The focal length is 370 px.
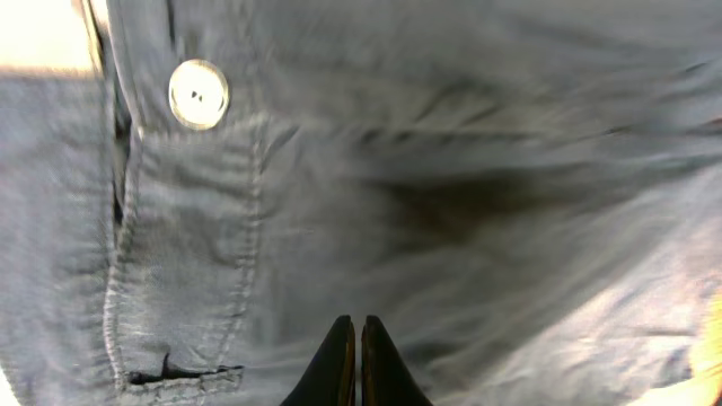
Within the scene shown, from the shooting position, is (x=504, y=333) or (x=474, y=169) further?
(x=504, y=333)

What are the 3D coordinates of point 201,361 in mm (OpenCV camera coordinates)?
(-66, 65, 150)

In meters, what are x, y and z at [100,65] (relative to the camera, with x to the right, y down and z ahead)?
(-0.080, -0.042, 0.111)

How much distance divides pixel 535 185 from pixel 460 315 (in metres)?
0.085

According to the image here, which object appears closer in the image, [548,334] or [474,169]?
[474,169]

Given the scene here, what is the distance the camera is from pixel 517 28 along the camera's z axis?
0.168 metres

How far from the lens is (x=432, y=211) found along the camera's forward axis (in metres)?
0.181

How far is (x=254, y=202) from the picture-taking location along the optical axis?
14.3cm

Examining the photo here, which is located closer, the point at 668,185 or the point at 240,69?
the point at 240,69

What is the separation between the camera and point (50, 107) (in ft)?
0.365

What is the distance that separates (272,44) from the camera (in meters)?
0.128

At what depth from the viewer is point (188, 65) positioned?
0.121 metres

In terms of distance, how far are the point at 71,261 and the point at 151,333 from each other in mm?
39

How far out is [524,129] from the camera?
7.48 inches

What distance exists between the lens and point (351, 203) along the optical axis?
16.3 centimetres

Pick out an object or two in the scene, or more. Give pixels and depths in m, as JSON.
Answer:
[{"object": "fabric", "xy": [475, 147], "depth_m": 0.181}, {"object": "white button", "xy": [199, 93], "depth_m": 0.125}]

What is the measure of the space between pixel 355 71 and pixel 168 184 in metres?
0.082
